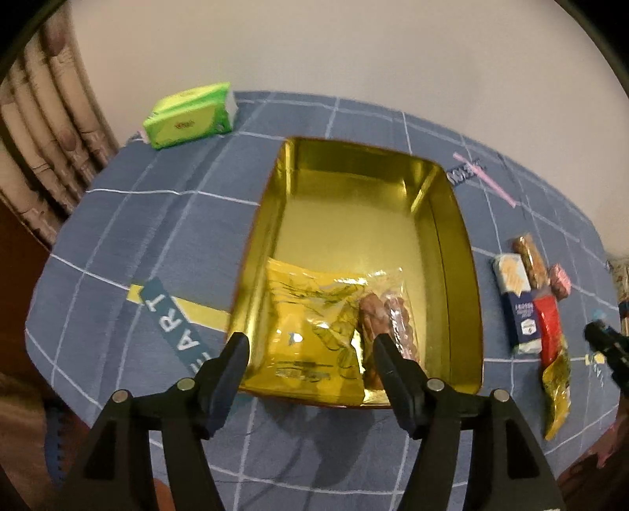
Of the surface at (x=451, y=236) and the surface at (x=279, y=108), the lower depth value goes to the surface at (x=451, y=236).
The segment joining the surface at (x=279, y=108) and the surface at (x=508, y=258) has a length of 40.7 cm.
From the viewpoint of this photo, the surface at (x=422, y=169) is 23.3 cm away.
Of the two, the surface at (x=508, y=258) and the surface at (x=249, y=459), the farther is the surface at (x=508, y=258).
The range from the camera to the surface at (x=276, y=461) is 13.9 cm.
Taking depth into account, the surface at (x=369, y=279) and the surface at (x=276, y=461) are 16.2 cm apart.
Measured from the camera, the surface at (x=369, y=279) is 18.5 cm away.
The surface at (x=422, y=169) lies at a distance from the surface at (x=249, y=459) of about 32.3 cm.
